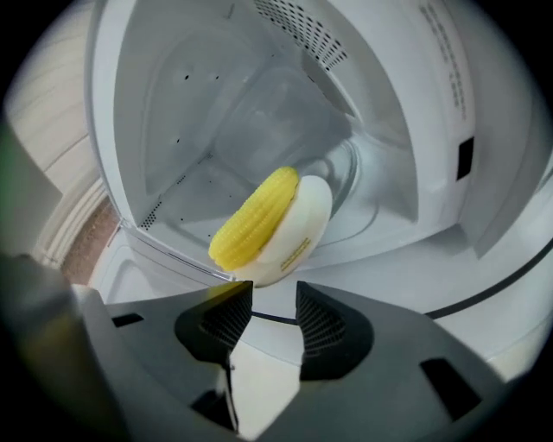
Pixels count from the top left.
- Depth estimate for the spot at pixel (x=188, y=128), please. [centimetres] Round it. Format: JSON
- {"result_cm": 19}
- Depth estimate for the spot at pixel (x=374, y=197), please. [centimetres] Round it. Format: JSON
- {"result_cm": 10}
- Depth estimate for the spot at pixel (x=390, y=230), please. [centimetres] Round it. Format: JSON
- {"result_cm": 8}
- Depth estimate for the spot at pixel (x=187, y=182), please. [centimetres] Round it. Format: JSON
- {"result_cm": 26}
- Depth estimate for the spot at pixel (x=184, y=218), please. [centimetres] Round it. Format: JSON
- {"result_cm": 23}
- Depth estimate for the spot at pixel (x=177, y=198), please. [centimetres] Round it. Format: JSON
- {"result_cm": 23}
